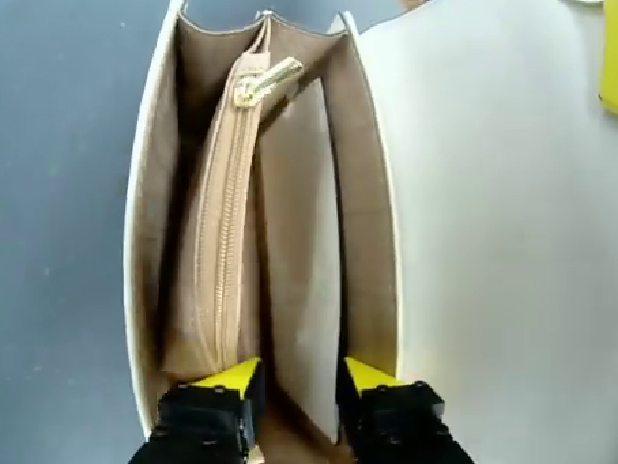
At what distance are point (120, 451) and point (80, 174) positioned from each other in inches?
7.27

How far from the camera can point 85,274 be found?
13.0 centimetres

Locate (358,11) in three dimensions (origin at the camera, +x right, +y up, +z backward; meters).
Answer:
(0.076, 0.336, -0.339)

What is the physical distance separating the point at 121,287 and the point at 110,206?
50 mm

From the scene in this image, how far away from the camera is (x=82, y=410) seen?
113 mm

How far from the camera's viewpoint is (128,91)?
0.150 m

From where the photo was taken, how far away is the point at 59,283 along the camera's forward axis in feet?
0.388

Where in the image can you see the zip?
(217,215)

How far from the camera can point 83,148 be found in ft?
0.431

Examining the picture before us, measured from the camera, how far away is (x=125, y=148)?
0.151 metres

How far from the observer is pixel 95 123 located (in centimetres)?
13.6

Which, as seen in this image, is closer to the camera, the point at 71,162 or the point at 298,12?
the point at 71,162

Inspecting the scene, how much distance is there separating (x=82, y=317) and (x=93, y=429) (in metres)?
0.078

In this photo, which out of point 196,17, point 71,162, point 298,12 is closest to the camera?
point 71,162

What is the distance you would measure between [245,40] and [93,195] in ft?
0.401

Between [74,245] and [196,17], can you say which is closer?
[74,245]

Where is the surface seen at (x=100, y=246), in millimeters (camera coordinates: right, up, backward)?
(-123, -7, -138)

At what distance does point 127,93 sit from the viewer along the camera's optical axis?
0.489 ft
